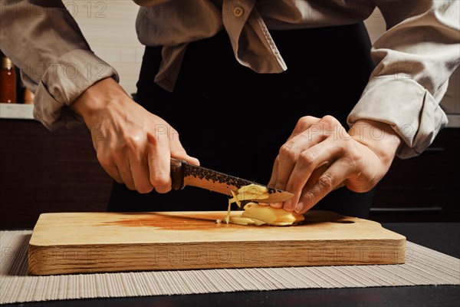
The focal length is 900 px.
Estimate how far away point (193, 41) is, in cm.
110.7
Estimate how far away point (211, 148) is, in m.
1.135
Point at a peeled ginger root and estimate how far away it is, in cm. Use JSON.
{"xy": [259, 210], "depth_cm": 102.0}
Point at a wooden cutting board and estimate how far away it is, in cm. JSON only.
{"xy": [203, 241], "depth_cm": 89.5}
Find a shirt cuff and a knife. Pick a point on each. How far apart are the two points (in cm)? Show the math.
Shirt cuff: at (402, 112), depth ≈ 103.0 cm
Knife: at (217, 181), depth ≈ 102.4 cm
Offset across the image ≈ 22.6 cm
Depth offset = 103.0 − 102.4 = 0.6 cm
Straight-line distance = √(offset across the image² + depth offset²) = √(22.6² + 0.6²) = 22.6 cm
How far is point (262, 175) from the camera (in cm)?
113.7
